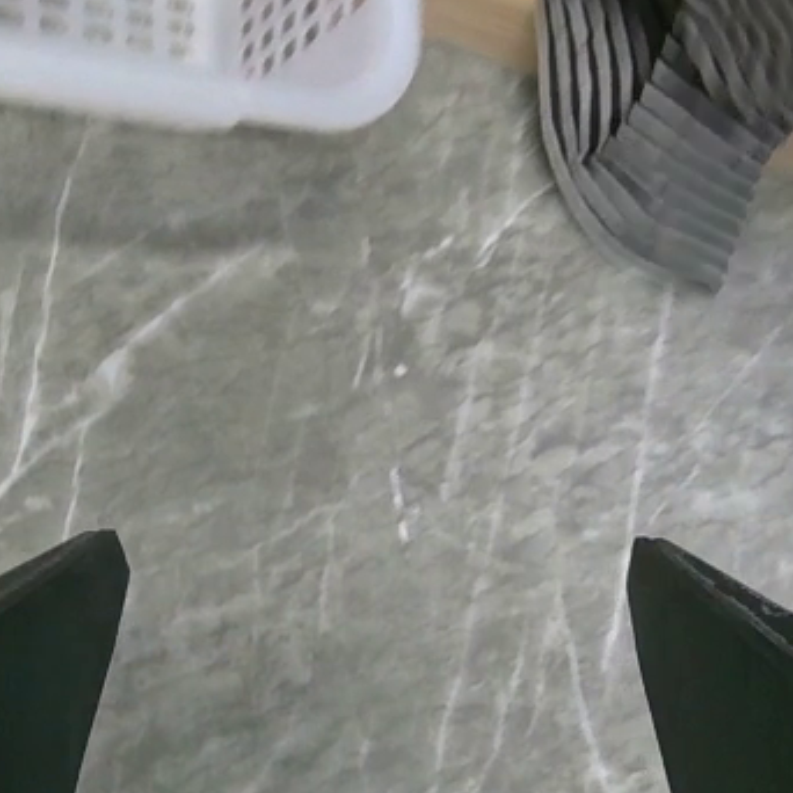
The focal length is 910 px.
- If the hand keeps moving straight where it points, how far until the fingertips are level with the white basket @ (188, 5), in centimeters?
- Roughly 28.3 cm ahead of the tips.
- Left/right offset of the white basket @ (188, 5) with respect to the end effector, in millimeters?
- Probably 86 mm to the left.
